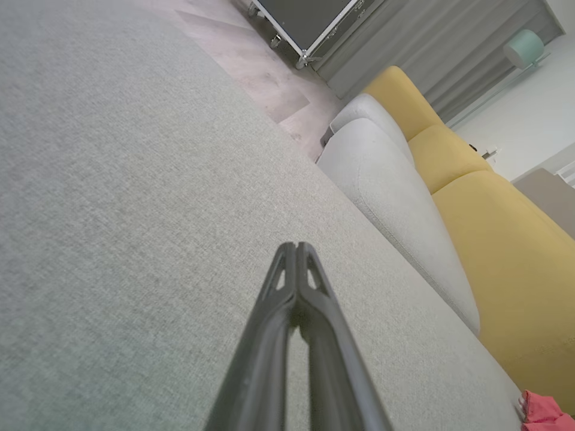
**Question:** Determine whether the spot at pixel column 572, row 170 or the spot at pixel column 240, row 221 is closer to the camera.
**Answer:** the spot at pixel column 240, row 221

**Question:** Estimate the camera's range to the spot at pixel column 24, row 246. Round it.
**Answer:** 12 cm

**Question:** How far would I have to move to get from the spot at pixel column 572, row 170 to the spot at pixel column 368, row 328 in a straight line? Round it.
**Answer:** 197 cm

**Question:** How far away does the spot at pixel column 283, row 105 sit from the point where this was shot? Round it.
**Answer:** 176 cm

